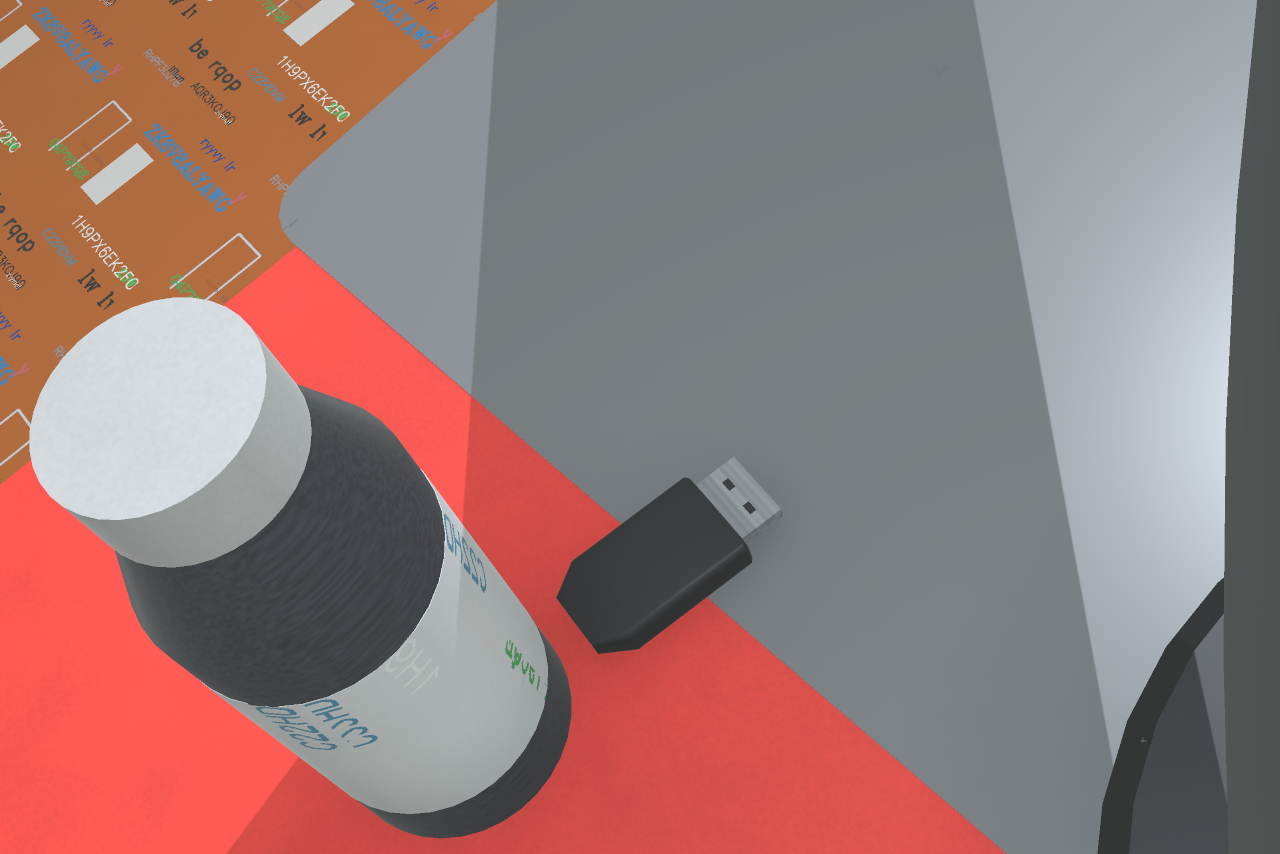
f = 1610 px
**How far from the camera would you say the plug near (666, 558) is in mm? A rough figure will do.**
Roughly 279mm

**What depth would a depth sensor at the camera report for the bottle near (303, 567) in mm? A rough figure will do.**
Roughly 198mm

**Any idea how far the bottle near (303, 567) is from the plug near (666, 558) in mm? A rough figure will do.**
Roughly 93mm

**Which would the camera see as farther away: the surface at (499, 109) or the surface at (123, 337)?**
The surface at (499, 109)

**Give the depth of the surface at (1221, 621) relative to the camera. (Unit: mm) A rough figure will do.**
Roughly 223mm

**Which of the two, the surface at (292, 31) or the surface at (980, 179), is further from the camera?**
The surface at (292, 31)

**In this picture, how far from the camera is the surface at (297, 574) in mm? A rough figure will do.**
Roughly 198mm

**depth of the surface at (366, 523)
(Unit: mm) A rough figure will do.**
Roughly 204mm

